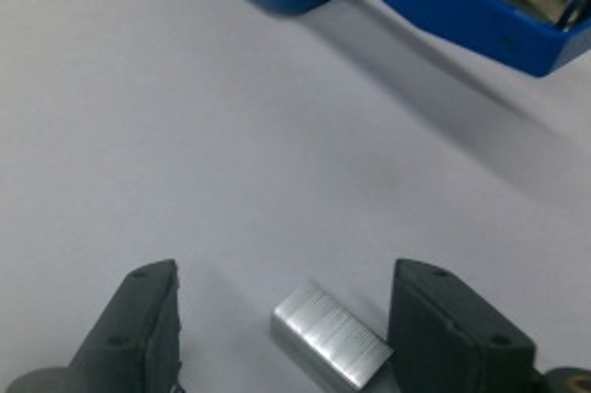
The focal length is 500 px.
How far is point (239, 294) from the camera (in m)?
0.117
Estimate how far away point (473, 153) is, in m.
0.136
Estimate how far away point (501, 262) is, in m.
0.119
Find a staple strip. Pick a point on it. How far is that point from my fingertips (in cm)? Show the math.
Where the fingertips would meet: pixel (279, 296), depth: about 11.2 cm
Staple strip: pixel (328, 337), depth: about 10.8 cm
Forward = object depth - fingertip depth = 10.8 - 11.2 = -0.4 cm
Right of the fingertips: about 1.0 cm
Down from the fingertips: about 0.9 cm
Total distance = sqrt(forward^2 + right^2 + down^2) = sqrt((-0.4)^2 + 1.0^2 + 0.9^2) = 1.4 cm
